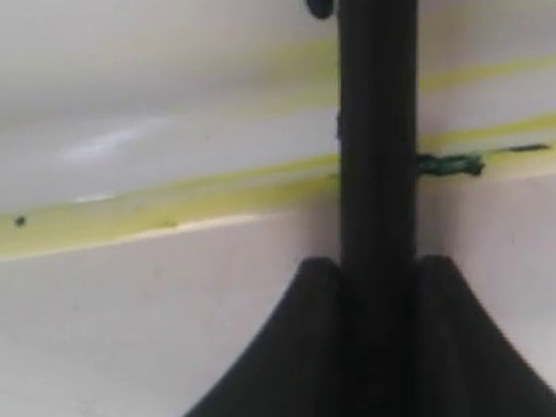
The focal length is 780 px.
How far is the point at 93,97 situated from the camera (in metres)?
0.128

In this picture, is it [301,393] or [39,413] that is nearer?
[301,393]

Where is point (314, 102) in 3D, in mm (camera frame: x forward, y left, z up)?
(124, -6, 17)

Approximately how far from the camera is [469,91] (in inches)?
4.80

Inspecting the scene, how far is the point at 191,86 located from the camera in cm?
12.7

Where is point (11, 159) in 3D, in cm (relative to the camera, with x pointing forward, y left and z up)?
(12.9, 4.1, 0.8)

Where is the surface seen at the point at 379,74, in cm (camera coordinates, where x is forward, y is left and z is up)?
(9.0, -1.2, 1.6)

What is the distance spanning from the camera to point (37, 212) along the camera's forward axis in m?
0.124

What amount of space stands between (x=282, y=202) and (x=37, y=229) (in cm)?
3.6

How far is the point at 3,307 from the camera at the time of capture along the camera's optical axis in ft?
0.448

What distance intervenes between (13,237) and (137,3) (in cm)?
4.0

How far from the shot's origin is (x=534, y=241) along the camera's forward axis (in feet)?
0.421

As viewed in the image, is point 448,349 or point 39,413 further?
point 39,413

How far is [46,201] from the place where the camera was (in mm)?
125

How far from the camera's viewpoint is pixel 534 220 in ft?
0.419

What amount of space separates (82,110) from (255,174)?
0.031 metres

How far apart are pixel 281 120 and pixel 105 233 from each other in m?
0.031

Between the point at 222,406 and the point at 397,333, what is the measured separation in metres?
0.029

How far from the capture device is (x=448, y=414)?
0.270 feet

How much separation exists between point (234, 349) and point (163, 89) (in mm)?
44

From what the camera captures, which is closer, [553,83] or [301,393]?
[301,393]
